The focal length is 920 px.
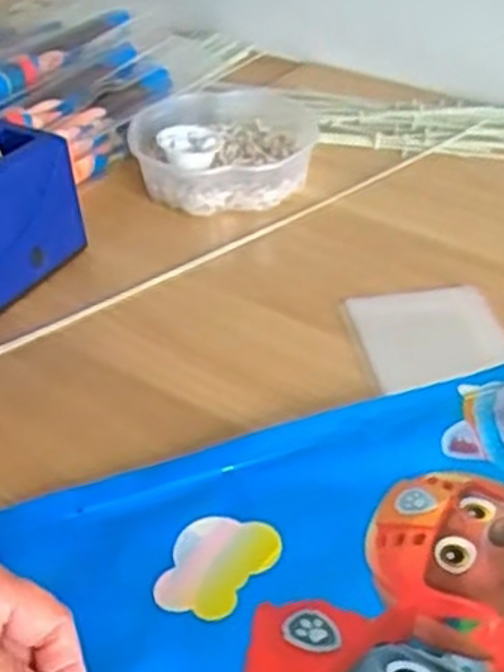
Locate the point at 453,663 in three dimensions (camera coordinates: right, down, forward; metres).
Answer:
(0.090, 0.147, 0.415)

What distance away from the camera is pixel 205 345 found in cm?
60.8

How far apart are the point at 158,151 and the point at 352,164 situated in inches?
6.66

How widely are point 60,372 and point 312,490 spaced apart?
0.197 m

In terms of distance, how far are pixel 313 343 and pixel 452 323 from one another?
0.307 feet

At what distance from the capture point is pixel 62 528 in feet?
1.577

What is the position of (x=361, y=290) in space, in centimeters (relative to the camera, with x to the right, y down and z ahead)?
(7.9, -3.2, 65.9)

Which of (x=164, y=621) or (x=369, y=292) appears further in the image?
(x=369, y=292)

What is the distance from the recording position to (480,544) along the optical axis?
46.8 centimetres

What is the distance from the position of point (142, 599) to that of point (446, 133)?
0.539 metres

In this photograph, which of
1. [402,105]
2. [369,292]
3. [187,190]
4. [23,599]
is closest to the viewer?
[23,599]

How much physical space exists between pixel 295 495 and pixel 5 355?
0.762 ft

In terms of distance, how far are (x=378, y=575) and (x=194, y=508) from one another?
0.335 ft

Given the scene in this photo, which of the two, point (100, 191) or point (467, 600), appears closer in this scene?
point (467, 600)

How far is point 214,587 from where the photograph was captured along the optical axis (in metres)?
0.449

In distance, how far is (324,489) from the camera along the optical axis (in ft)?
1.626

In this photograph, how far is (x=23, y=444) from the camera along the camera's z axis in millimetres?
564

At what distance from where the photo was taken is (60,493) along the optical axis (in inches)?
19.46

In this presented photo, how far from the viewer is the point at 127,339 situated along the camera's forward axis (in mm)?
621

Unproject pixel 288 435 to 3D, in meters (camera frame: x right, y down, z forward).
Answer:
(0.021, 0.057, 0.527)

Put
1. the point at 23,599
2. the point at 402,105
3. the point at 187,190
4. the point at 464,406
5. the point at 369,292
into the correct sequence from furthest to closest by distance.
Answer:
1. the point at 402,105
2. the point at 187,190
3. the point at 369,292
4. the point at 464,406
5. the point at 23,599

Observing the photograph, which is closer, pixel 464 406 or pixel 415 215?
pixel 464 406

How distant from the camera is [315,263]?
2.243 ft
